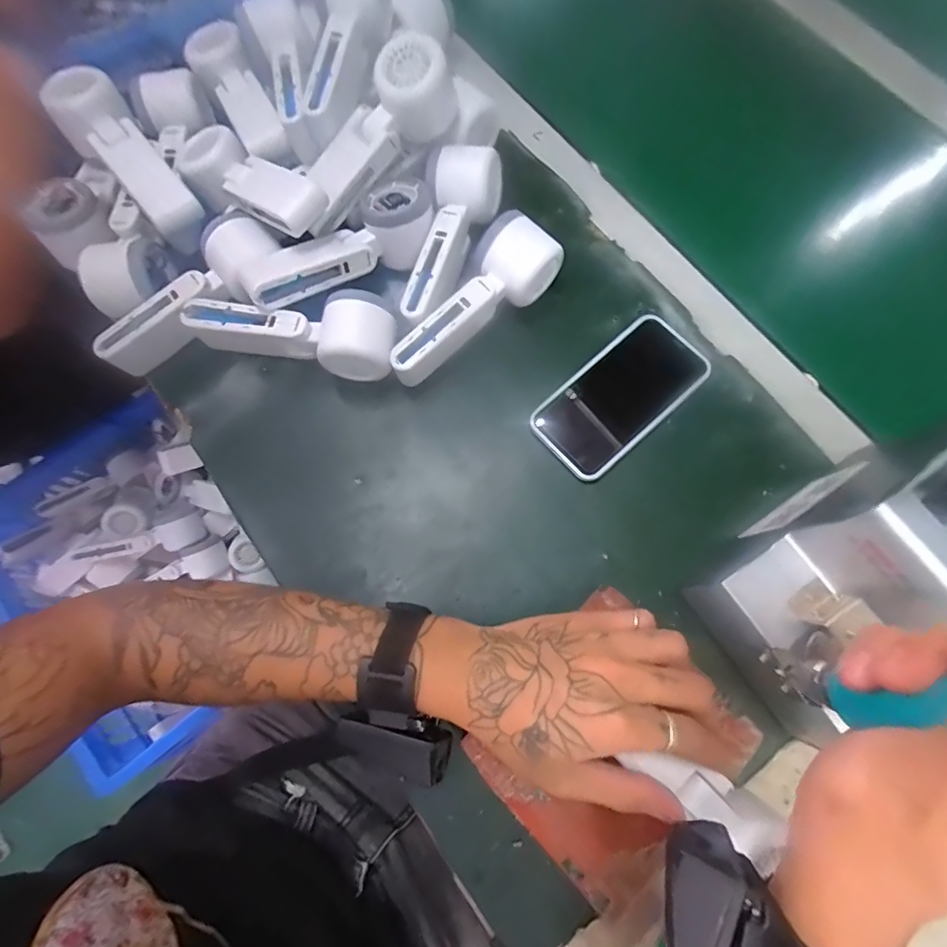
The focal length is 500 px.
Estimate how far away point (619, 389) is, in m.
0.396
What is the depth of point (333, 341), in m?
0.379
